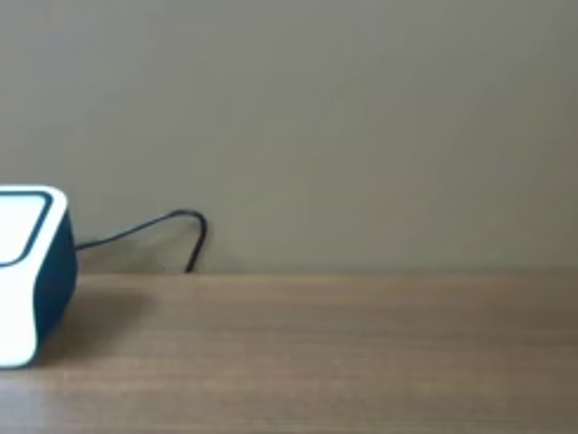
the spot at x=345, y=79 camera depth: 59.7 centimetres
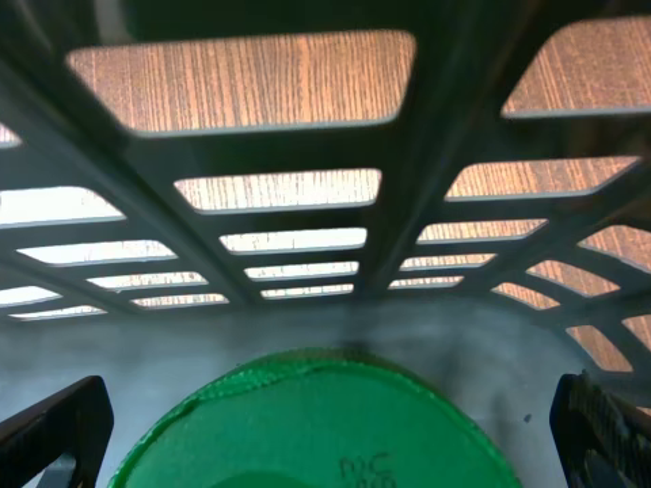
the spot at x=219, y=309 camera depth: 13.8 centimetres
